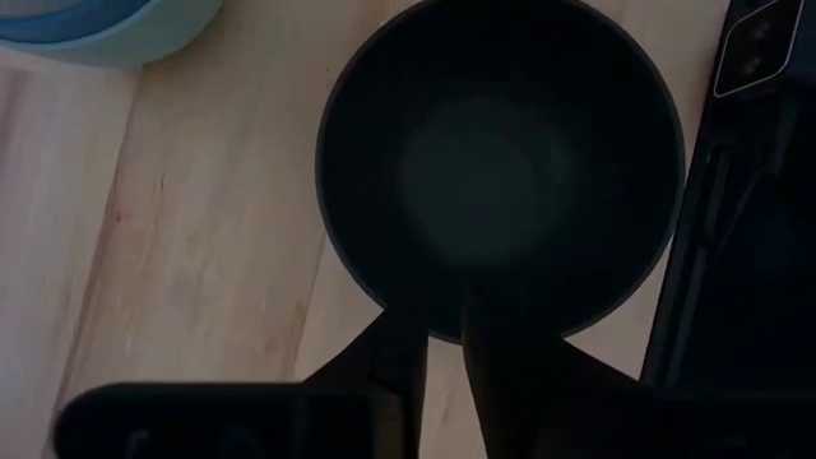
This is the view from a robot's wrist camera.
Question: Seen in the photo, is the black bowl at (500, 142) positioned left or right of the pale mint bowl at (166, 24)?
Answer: right

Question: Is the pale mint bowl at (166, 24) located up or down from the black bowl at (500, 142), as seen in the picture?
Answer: up

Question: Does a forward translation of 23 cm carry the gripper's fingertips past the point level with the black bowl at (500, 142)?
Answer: yes

